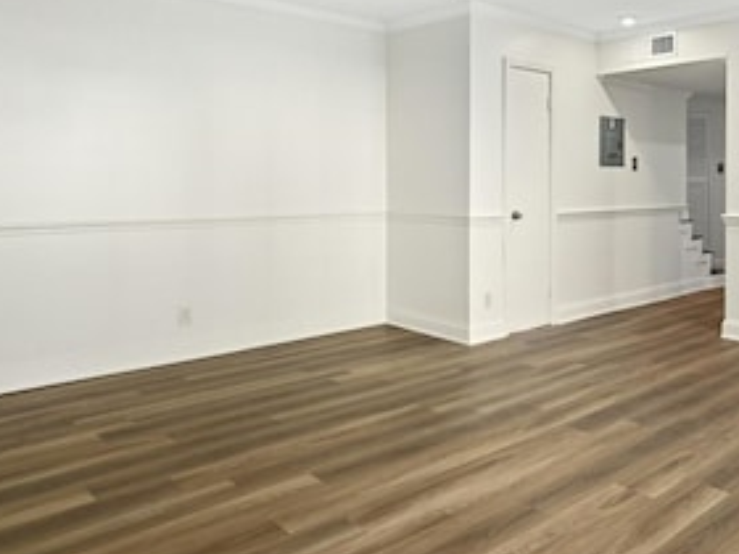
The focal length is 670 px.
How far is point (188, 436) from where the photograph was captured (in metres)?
3.64

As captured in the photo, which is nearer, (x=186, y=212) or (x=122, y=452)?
(x=122, y=452)

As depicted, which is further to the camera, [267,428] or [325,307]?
[325,307]

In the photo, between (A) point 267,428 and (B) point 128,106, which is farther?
(B) point 128,106

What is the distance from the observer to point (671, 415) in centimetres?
348

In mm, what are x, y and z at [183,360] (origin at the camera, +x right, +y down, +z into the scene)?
(-1196, 520, 5018)

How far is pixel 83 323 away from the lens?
184 inches

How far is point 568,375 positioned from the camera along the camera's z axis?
14.0 ft

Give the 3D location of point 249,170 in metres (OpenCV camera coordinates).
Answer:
(-0.83, -0.82, 5.15)

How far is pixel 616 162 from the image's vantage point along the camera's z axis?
6054 millimetres

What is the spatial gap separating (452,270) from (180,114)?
2253 millimetres

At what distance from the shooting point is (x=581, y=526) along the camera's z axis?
249 centimetres

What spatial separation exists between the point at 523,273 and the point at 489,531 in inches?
127

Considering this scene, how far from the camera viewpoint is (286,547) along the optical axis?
254cm

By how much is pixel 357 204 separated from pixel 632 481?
11.4 feet

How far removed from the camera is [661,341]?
4956mm

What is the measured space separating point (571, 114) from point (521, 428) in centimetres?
325

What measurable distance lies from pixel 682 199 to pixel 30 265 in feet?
19.2

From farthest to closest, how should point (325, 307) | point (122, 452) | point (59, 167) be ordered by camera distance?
1. point (325, 307)
2. point (59, 167)
3. point (122, 452)

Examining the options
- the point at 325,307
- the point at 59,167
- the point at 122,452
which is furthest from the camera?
the point at 325,307

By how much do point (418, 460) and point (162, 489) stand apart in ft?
3.44

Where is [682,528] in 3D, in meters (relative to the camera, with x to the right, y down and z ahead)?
(1.14, 0.90, 2.41)

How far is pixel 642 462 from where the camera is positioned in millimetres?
2955
